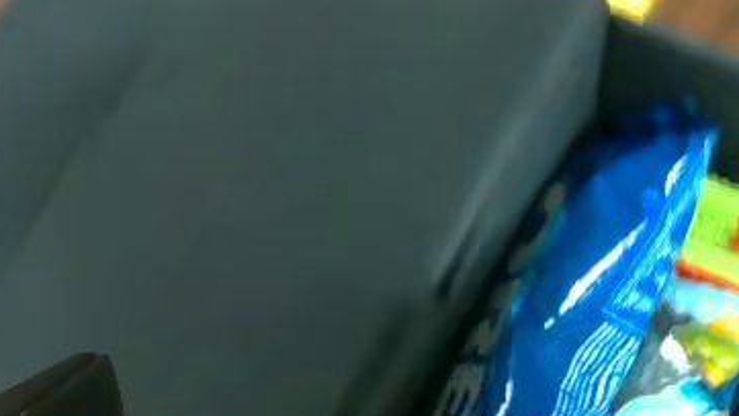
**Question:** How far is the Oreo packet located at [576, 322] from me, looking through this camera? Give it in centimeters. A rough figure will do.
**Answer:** 16 centimeters

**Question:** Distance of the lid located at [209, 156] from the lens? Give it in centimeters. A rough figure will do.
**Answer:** 21 centimeters

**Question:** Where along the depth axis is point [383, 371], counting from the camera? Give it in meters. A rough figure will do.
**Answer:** 0.14 meters

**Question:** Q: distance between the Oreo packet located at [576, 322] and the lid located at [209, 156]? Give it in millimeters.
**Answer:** 118 millimeters

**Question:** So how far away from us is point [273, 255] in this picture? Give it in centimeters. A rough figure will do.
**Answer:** 17 centimeters

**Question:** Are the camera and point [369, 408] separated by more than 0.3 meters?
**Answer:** no

